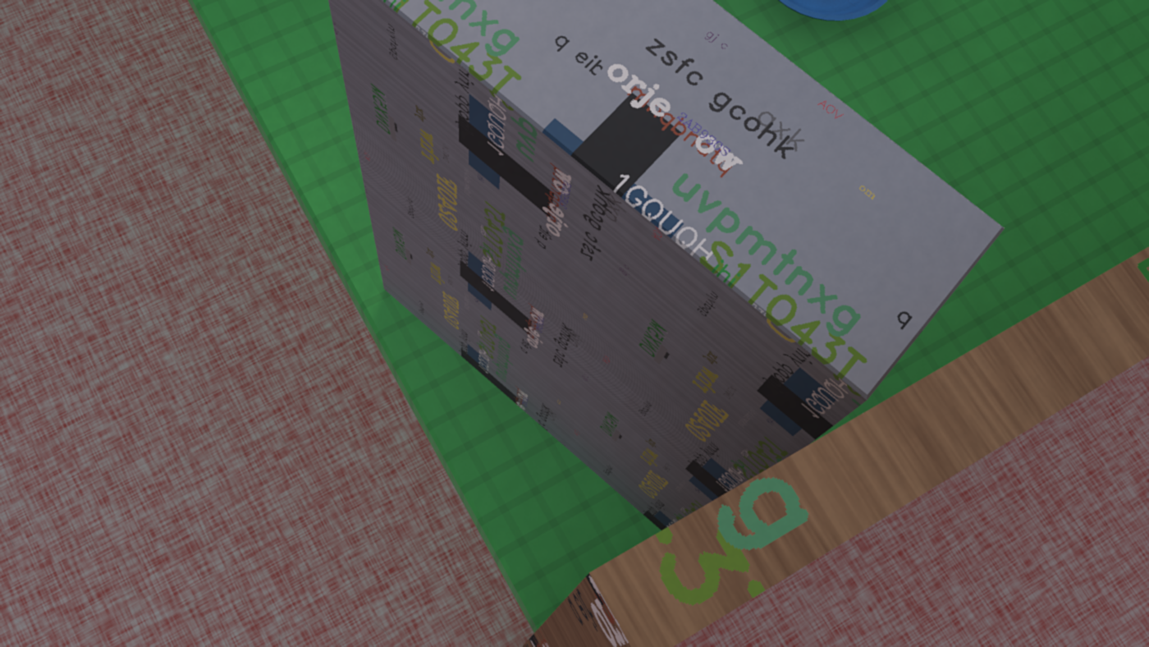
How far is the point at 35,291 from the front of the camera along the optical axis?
4.502ft

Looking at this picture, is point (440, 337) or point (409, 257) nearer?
point (409, 257)

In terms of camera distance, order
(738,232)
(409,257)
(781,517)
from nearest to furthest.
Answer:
1. (781,517)
2. (738,232)
3. (409,257)

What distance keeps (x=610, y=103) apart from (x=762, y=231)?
0.164 feet

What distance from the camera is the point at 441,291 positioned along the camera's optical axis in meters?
0.477

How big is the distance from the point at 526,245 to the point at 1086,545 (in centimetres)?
123.4

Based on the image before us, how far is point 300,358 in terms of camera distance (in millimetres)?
1376

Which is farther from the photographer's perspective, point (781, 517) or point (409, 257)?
point (409, 257)

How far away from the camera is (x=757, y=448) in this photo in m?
0.355

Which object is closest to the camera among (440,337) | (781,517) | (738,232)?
(781,517)

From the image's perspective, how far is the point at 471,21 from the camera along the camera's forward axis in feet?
0.979

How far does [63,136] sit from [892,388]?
1203 mm

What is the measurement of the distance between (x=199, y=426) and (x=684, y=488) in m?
1.013

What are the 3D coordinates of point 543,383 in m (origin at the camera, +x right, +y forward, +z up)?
(-0.012, 0.473, -0.024)

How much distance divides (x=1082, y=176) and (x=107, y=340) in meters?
1.111

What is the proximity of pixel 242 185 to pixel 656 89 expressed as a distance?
4.011ft

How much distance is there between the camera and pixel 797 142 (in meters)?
0.296

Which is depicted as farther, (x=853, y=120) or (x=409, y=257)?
(x=409, y=257)

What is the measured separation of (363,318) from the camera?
562 mm

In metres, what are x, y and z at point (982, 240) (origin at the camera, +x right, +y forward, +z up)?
(0.102, 0.292, 0.021)

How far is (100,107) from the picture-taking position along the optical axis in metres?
1.452

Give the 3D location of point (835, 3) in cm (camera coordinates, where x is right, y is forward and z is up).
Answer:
(13.7, 61.4, 16.8)

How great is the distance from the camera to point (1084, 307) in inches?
10.03
